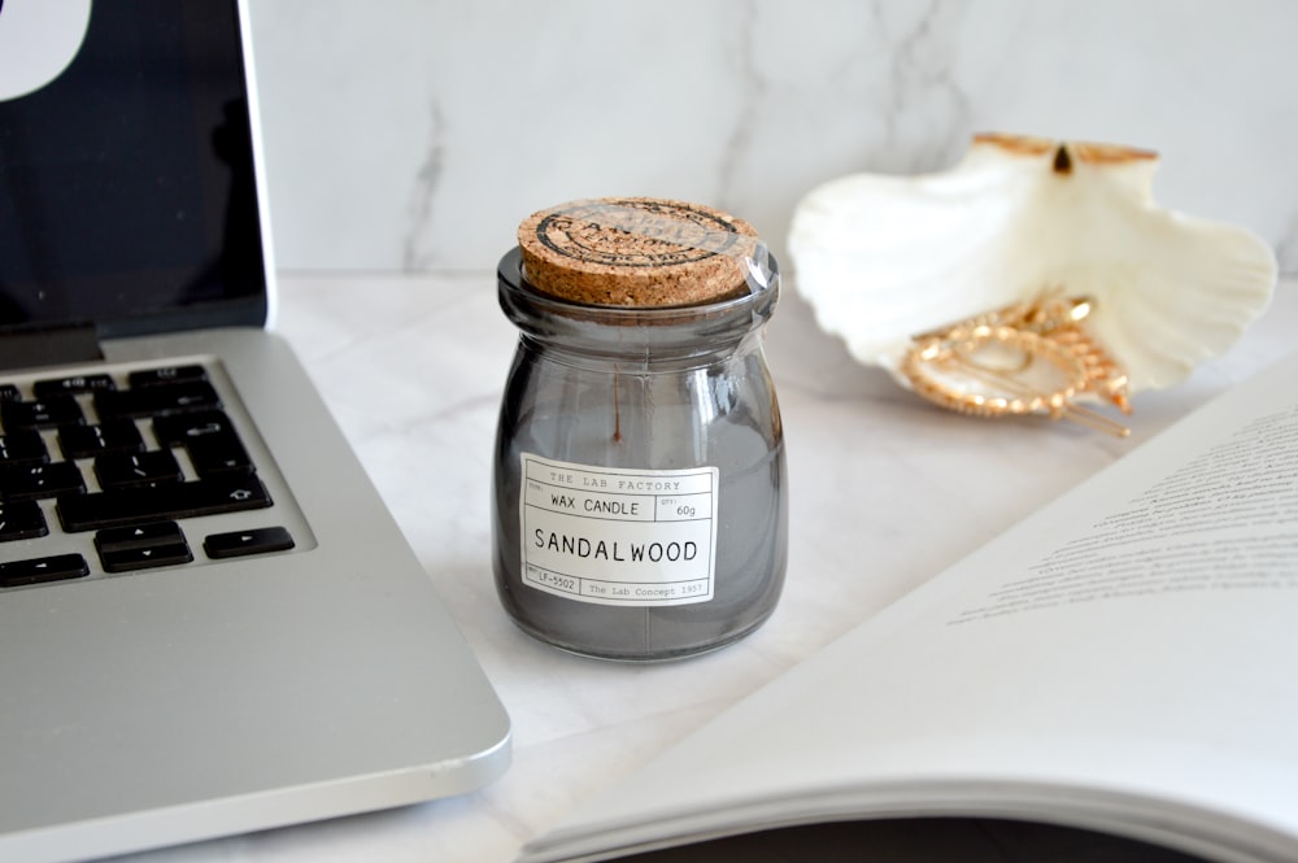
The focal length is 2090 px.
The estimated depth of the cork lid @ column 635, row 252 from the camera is 35.6 centimeters.
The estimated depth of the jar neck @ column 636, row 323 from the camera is 34.9 centimeters.
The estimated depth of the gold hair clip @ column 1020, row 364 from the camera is 52.1 centimeters.
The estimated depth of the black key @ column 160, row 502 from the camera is 38.4 centimeters.
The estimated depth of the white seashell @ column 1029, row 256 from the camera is 55.6 centimeters.
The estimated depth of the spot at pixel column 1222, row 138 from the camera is 58.7 centimeters.
